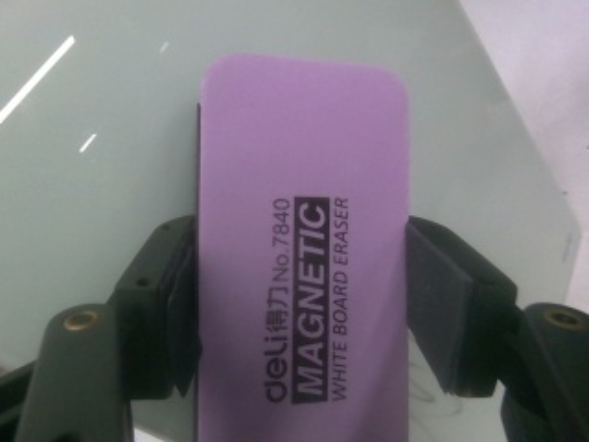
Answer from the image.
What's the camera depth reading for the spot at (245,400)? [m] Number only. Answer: 0.074
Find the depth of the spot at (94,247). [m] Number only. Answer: 0.088
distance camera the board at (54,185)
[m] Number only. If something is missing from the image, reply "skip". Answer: 0.096
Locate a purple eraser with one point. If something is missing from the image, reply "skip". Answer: (302,240)
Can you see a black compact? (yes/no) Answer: no
